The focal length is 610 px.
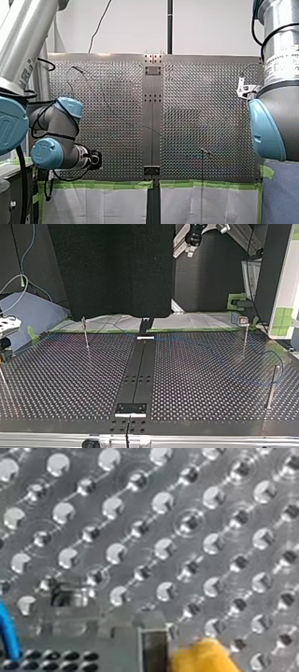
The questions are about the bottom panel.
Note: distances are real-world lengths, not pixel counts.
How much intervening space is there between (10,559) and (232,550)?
0.093 meters

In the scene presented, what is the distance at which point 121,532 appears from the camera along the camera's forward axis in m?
0.252

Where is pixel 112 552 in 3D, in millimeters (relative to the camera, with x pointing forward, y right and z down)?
(257, -15, -3)

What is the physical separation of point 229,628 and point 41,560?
89 mm

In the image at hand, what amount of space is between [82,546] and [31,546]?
0.021m

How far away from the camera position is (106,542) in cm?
25.3

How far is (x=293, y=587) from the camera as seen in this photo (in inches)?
10.83

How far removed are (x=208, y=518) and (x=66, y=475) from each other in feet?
0.200

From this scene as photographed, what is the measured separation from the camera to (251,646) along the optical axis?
11.20 inches

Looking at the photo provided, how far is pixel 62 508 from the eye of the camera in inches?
9.61

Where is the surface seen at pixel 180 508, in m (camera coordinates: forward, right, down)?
(0.252, 0.012, -0.021)

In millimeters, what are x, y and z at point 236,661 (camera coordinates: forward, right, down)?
(286, 39, 46)

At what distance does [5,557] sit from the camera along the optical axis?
24.9cm

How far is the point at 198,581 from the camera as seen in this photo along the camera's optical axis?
0.267 meters

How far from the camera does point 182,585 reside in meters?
0.266

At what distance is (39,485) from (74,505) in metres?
0.016

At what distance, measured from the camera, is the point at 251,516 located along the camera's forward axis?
0.258 m
